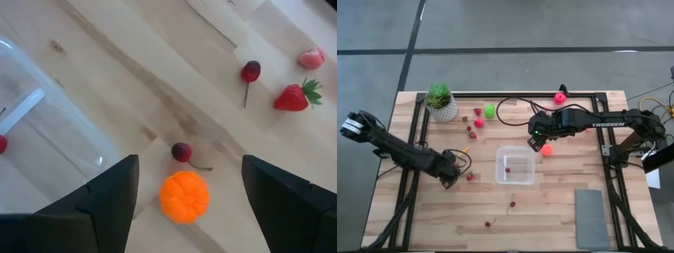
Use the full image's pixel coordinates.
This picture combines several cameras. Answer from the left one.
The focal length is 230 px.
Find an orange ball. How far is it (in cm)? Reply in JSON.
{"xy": [184, 197], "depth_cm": 22.4}
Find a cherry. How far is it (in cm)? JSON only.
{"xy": [181, 151], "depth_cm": 24.4}
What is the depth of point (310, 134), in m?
0.276
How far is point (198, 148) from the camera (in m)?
0.265
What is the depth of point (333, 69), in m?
0.284
